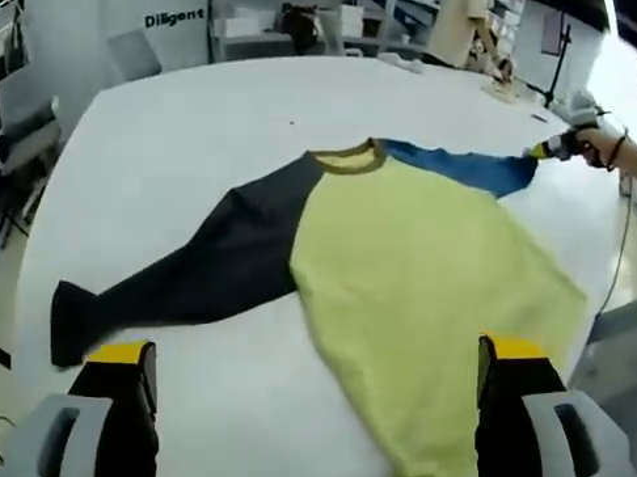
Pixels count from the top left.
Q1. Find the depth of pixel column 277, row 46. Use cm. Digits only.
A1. 193.5

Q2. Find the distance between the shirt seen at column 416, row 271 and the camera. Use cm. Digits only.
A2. 27.5

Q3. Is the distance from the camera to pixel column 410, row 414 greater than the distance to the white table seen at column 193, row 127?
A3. No

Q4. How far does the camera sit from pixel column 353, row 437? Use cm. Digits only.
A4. 16.9

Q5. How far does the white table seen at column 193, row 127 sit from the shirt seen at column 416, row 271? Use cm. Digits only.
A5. 44.2

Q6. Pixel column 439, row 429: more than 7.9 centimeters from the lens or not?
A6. Yes

